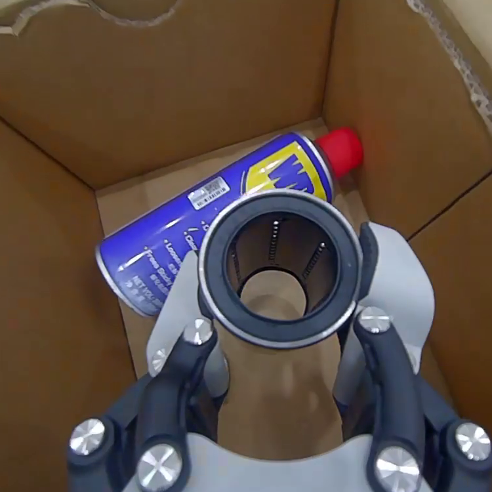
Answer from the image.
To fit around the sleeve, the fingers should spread 51 mm.
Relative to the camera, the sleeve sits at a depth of 97 mm.
